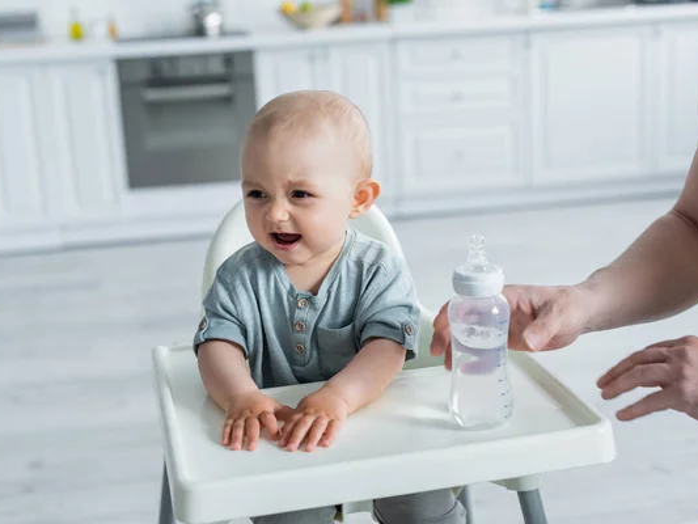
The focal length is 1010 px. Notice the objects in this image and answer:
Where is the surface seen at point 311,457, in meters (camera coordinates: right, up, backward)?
(-0.04, -0.19, -0.97)

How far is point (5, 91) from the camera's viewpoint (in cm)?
428

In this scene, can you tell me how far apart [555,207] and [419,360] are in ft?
11.6

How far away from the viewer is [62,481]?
227 cm

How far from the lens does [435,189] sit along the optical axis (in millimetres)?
4667

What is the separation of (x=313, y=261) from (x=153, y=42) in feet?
10.9

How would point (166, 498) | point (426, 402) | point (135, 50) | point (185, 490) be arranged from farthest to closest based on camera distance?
point (135, 50) > point (166, 498) > point (426, 402) > point (185, 490)

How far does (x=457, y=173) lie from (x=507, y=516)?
110 inches

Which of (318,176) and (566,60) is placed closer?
(318,176)

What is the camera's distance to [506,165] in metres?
4.71

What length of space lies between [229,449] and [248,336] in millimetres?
220

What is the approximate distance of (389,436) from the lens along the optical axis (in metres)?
1.02

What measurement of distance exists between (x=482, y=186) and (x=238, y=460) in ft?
12.6

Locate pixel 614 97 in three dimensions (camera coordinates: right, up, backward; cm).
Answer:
(125, 77, -474)

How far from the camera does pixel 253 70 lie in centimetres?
439

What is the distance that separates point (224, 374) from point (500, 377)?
0.31m

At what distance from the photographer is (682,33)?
15.5 ft

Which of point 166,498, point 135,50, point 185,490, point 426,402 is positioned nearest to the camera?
point 185,490

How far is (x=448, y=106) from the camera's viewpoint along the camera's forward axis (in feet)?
15.2

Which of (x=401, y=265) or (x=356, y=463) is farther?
(x=401, y=265)

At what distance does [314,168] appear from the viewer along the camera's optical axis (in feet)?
3.63

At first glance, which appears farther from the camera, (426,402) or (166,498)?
(166,498)

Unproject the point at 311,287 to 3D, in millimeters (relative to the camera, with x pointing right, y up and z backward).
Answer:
(-46, -31, -1209)
